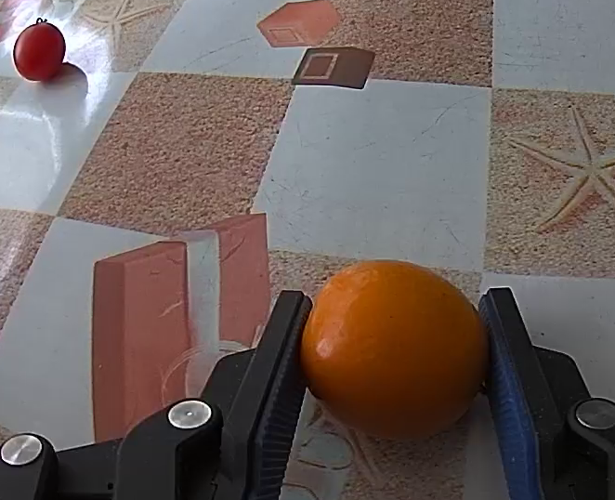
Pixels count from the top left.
> Compare the depth of the surface at (x=191, y=26) and the surface at (x=84, y=338); which is closer to the camera?
the surface at (x=84, y=338)
> How far is the surface at (x=283, y=268) from the surface at (x=569, y=339)?
71 millimetres
> From where this photo was taken, how far away is the surface at (x=120, y=177)?
172 millimetres
> i need the depth for the surface at (x=269, y=19)
205 millimetres
> Which is closer to where the photo was taken from, the surface at (x=283, y=268) or the surface at (x=358, y=67)?
the surface at (x=283, y=268)
> Distance of the surface at (x=569, y=339) from the lens?
119 millimetres
> What is the direct line distance between the surface at (x=269, y=19) and the surface at (x=84, y=338)?
134 millimetres
